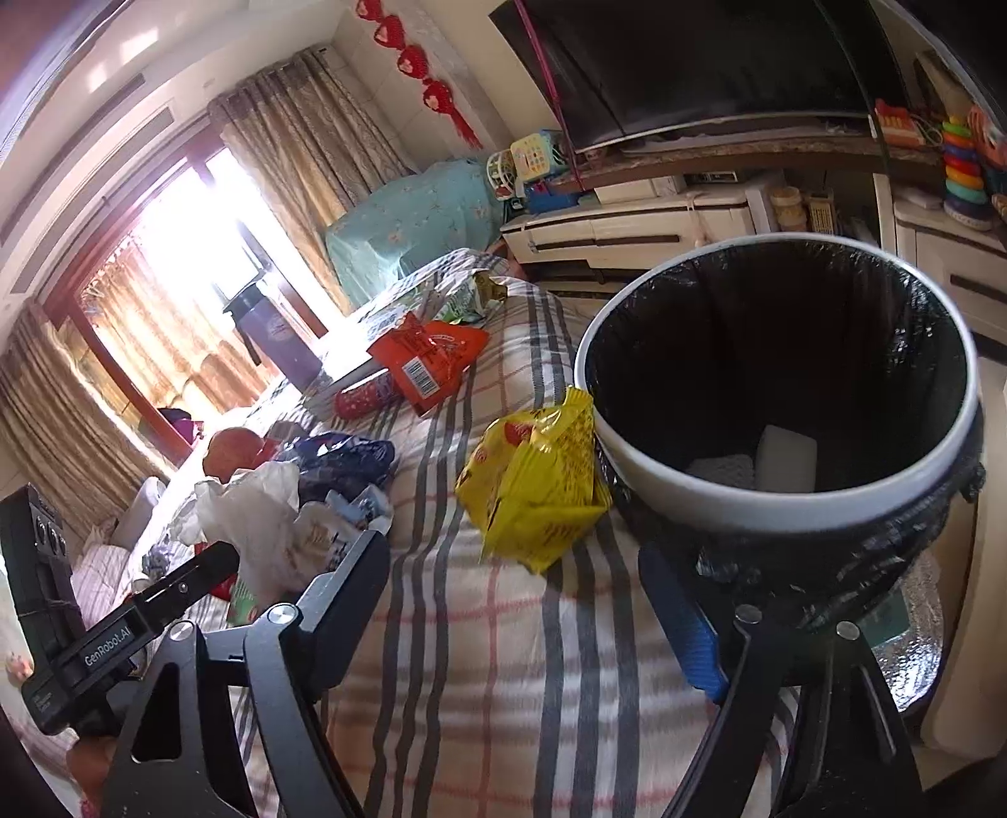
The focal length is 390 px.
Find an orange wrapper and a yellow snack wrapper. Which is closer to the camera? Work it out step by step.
Orange wrapper: pixel (428, 359), depth ~ 27.0 cm
Yellow snack wrapper: pixel (535, 479), depth ~ 11.7 cm
Comparison: 11.7 < 27.0
Answer: yellow snack wrapper
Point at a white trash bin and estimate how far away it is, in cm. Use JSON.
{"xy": [781, 504], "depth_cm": 8.5}
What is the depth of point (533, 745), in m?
0.097
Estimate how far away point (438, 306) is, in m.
0.457
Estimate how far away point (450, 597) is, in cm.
15.7
